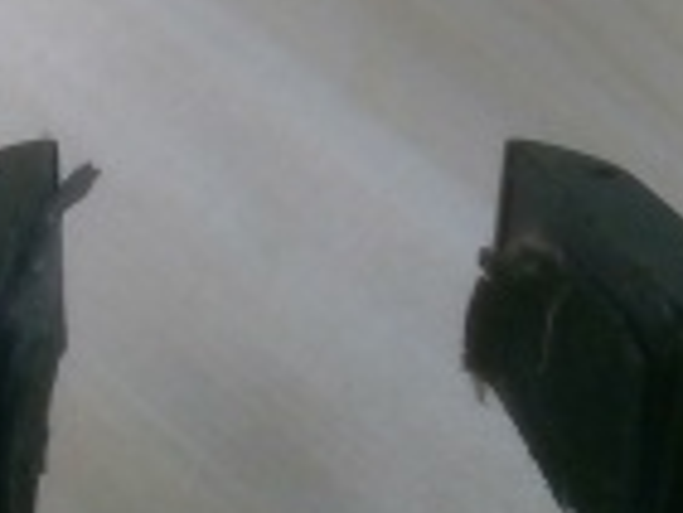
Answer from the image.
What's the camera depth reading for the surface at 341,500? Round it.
0.16 metres

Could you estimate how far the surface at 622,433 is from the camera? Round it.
0.08 metres

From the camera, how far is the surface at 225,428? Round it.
0.16 metres

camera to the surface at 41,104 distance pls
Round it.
0.17 metres

